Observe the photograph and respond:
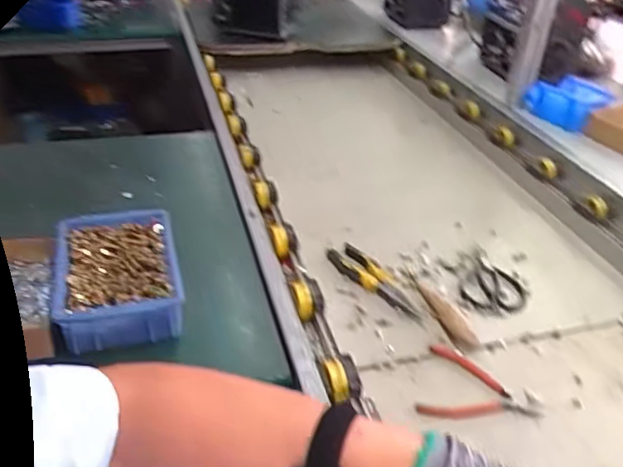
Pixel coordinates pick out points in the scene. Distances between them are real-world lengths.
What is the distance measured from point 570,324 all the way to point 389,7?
1.431 metres

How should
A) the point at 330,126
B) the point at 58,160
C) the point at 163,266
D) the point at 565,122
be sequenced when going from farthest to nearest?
the point at 330,126 → the point at 565,122 → the point at 58,160 → the point at 163,266

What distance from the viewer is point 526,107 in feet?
4.191

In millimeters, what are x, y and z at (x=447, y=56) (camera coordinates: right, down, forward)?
(397, -516, 1716)

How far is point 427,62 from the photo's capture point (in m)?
1.561

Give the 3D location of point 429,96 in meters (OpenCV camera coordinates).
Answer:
(0.300, -0.348, 1.494)

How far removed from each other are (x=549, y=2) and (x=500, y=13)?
300 mm

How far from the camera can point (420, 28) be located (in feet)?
6.048

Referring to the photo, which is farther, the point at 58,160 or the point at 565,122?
the point at 565,122

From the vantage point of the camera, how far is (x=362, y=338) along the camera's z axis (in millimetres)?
781

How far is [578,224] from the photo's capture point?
100.6 centimetres

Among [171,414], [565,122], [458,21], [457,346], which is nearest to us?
[171,414]

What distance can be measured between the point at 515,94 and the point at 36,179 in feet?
3.571

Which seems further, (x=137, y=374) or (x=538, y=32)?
(x=538, y=32)

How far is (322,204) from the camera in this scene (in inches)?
71.87

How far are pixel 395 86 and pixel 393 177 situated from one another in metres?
0.269

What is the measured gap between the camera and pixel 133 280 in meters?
0.681

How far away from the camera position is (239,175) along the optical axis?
993 millimetres

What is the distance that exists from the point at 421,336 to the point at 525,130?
0.631 metres

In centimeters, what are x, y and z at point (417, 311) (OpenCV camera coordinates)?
(14.9, 11.0, 82.6)

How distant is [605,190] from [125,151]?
32.68 inches

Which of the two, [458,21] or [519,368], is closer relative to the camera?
[519,368]

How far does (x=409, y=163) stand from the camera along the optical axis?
167.1cm
